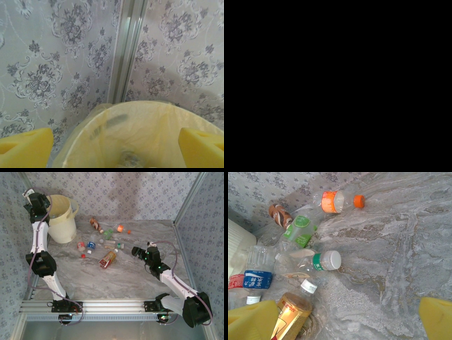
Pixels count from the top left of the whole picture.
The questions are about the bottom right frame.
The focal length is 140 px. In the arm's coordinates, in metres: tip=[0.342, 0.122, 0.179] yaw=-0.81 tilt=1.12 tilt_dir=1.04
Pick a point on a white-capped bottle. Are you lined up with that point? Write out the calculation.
White-capped bottle: pixel (322, 260)
Where the gripper would land if it went straight down: (402, 329)
Gap right in the picture: about -0.118 m
Gap up in the picture: about 0.126 m
Picture right, in the arm's axes = (cos(yaw), sin(yaw)) = (cos(-0.81), sin(-0.81)) = (0.689, -0.724)
Picture up, in the arm's axes = (-sin(yaw), cos(yaw)) = (0.724, 0.689)
Move = gap right * picture right + gap up * picture up = -0.118 * (0.689, -0.724) + 0.126 * (0.724, 0.689) = (0.010, 0.172) m
Goal = tip + move = (0.342, 0.122) + (0.010, 0.172) = (0.352, 0.294) m
Length of the move = sqrt(0.010^2 + 0.172^2) = 0.172 m
Lined up (within 0.02 m)? 0.172 >= 0.02, so no
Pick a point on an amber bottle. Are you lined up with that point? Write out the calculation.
Amber bottle: pixel (291, 316)
Where the gripper would land if it went straight down: (402, 329)
Gap right in the picture: about -0.175 m
Gap up in the picture: about 0.028 m
Picture right, in the arm's axes = (cos(yaw), sin(yaw)) = (cos(-0.81), sin(-0.81)) = (0.689, -0.724)
Picture up, in the arm's axes = (-sin(yaw), cos(yaw)) = (0.724, 0.689)
Move = gap right * picture right + gap up * picture up = -0.175 * (0.689, -0.724) + 0.028 * (0.724, 0.689) = (-0.100, 0.146) m
Goal = tip + move = (0.342, 0.122) + (-0.100, 0.146) = (0.242, 0.268) m
Length of the move = sqrt((-0.100)^2 + 0.146^2) = 0.177 m
Lined up (within 0.02 m)? 0.177 >= 0.02, so no
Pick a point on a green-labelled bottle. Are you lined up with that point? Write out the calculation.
Green-labelled bottle: pixel (298, 229)
Where the gripper would land if it went straight down: (402, 329)
Gap right in the picture: about -0.203 m
Gap up in the picture: about 0.245 m
Picture right, in the arm's axes = (cos(yaw), sin(yaw)) = (cos(-0.81), sin(-0.81)) = (0.689, -0.724)
Picture up, in the arm's axes = (-sin(yaw), cos(yaw)) = (0.724, 0.689)
Move = gap right * picture right + gap up * picture up = -0.203 * (0.689, -0.724) + 0.245 * (0.724, 0.689) = (0.038, 0.316) m
Goal = tip + move = (0.342, 0.122) + (0.038, 0.316) = (0.380, 0.438) m
Length of the move = sqrt(0.038^2 + 0.316^2) = 0.318 m
Lined up (within 0.02 m)? 0.318 >= 0.02, so no
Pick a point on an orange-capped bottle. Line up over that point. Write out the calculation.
Orange-capped bottle: pixel (335, 200)
Where the gripper would land if it went straight down: (402, 329)
Gap right in the picture: about -0.091 m
Gap up in the picture: about 0.296 m
Picture right, in the arm's axes = (cos(yaw), sin(yaw)) = (cos(-0.81), sin(-0.81)) = (0.689, -0.724)
Picture up, in the arm's axes = (-sin(yaw), cos(yaw)) = (0.724, 0.689)
Move = gap right * picture right + gap up * picture up = -0.091 * (0.689, -0.724) + 0.296 * (0.724, 0.689) = (0.152, 0.270) m
Goal = tip + move = (0.342, 0.122) + (0.152, 0.270) = (0.494, 0.392) m
Length of the move = sqrt(0.152^2 + 0.270^2) = 0.310 m
Lined up already (within 0.02 m)? 0.310 >= 0.02, so no
